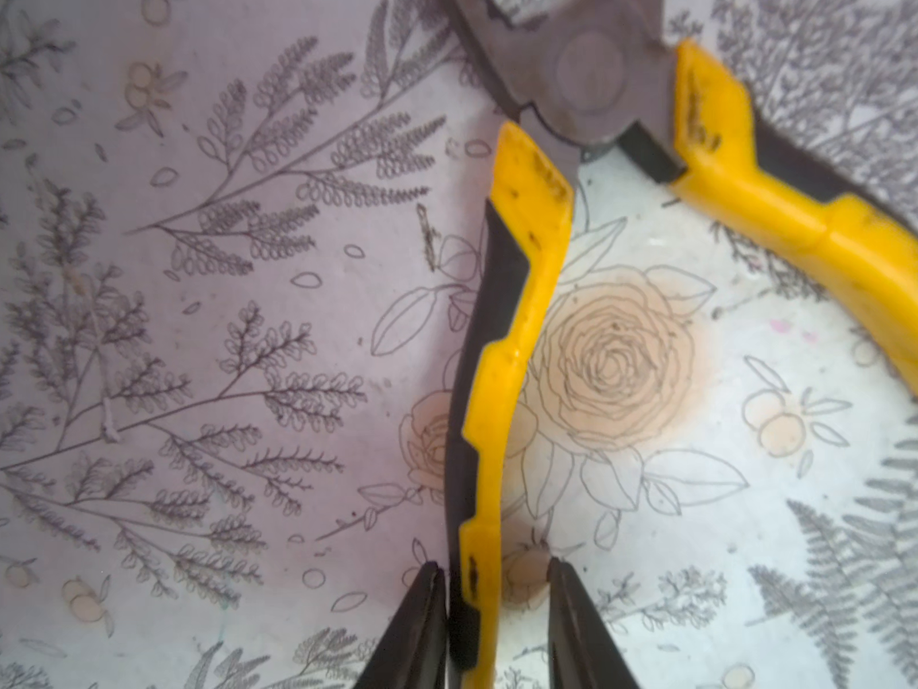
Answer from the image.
sideways and up-down TCP shift to the yellow pliers: Right 1 cm, up 10 cm.
